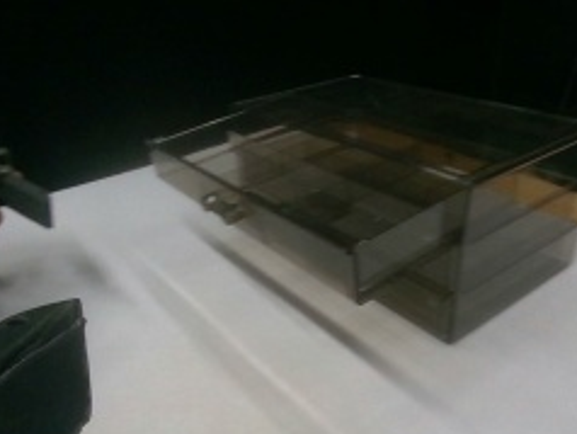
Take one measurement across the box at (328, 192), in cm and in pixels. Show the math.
Real span: about 30.5 cm
Opposite edges: (151, 156), (573, 243)
Span in the image = sqrt((573 - 151)^2 + (243 - 156)^2) = 431 px
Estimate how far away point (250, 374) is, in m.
0.32
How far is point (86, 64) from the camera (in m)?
0.63
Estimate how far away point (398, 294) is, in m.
0.34
